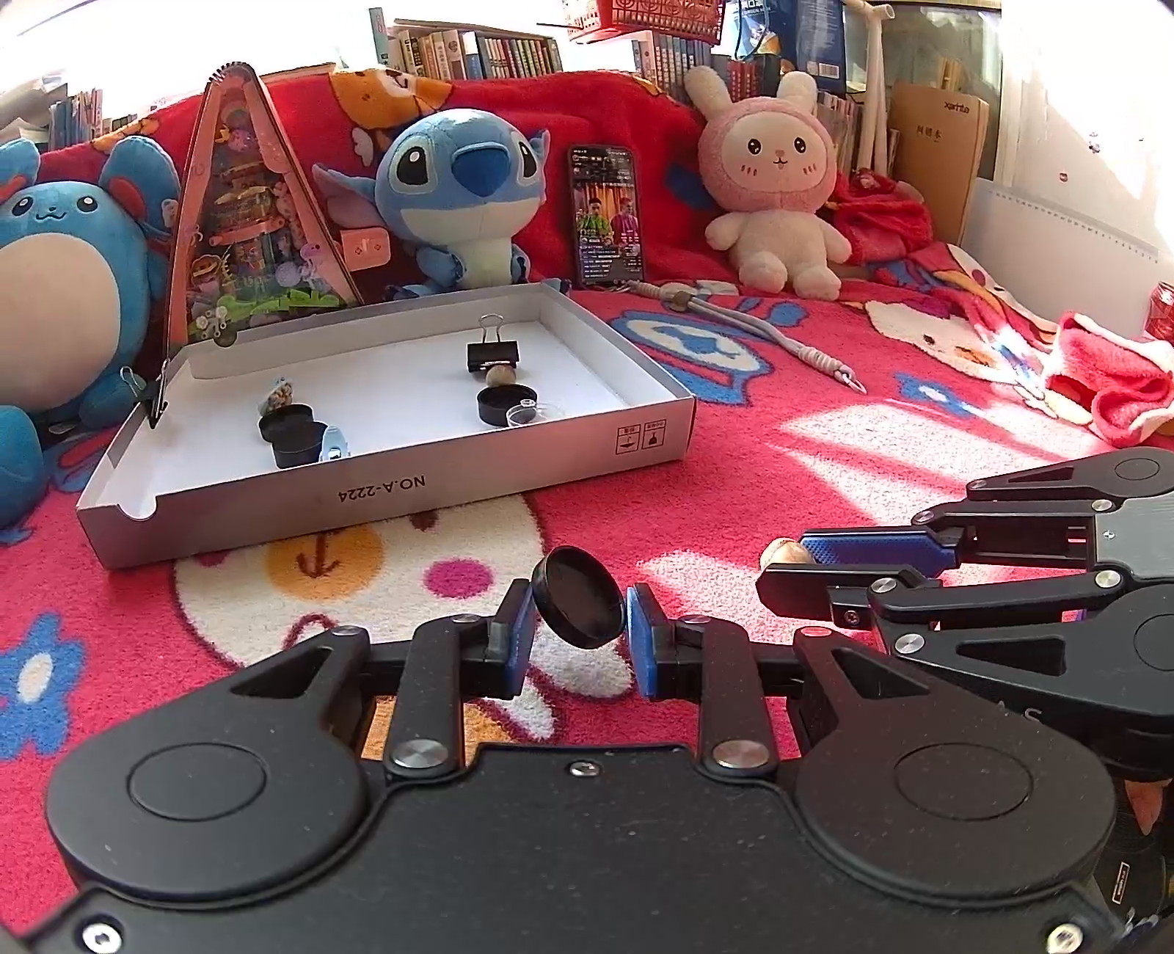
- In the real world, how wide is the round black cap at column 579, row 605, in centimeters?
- 3.1cm
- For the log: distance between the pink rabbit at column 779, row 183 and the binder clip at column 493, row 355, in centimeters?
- That's roughly 40.6cm.
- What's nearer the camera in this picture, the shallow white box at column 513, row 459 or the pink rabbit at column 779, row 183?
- The shallow white box is nearer.
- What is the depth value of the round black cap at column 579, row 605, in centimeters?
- 15.3cm.
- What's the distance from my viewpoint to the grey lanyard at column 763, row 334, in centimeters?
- It's roughly 43.2cm from the lens.
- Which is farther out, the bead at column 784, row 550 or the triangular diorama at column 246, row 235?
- The more distant is the triangular diorama.
